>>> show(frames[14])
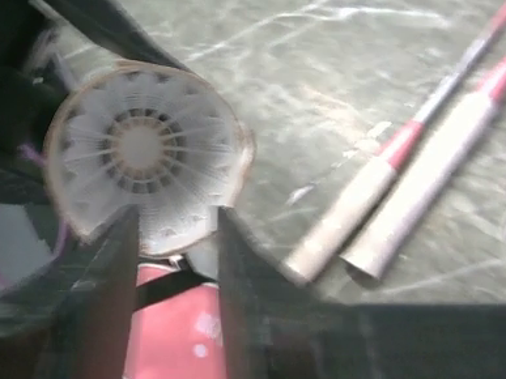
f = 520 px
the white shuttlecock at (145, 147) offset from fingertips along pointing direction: 3.8 cm
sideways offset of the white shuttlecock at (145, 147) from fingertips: 1.2 cm left
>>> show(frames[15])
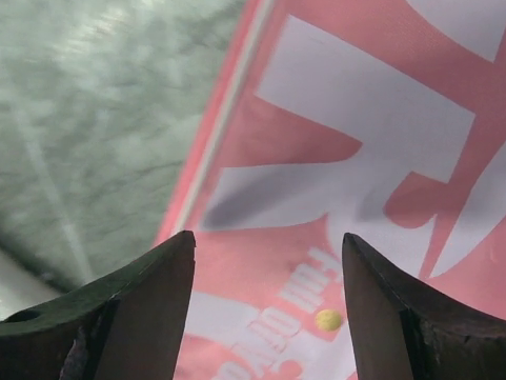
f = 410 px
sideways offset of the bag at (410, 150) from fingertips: 5.0 cm right
